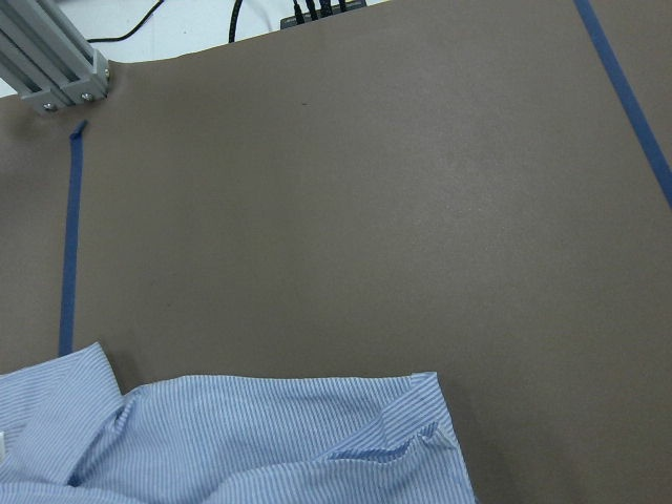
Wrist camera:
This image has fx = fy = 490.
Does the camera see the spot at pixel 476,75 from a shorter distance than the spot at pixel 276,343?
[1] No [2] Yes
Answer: 1
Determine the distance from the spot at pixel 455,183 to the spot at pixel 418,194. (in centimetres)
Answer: 2.5 centimeters
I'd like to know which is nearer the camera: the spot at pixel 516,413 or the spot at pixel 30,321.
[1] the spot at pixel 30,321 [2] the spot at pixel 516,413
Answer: 2
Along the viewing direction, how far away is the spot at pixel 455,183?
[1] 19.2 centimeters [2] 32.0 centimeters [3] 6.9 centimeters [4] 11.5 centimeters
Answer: 2
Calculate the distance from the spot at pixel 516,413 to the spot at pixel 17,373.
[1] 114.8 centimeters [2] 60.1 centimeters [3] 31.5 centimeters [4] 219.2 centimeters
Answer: 3
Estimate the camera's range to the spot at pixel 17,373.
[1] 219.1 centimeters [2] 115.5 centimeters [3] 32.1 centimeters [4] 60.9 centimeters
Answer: 3
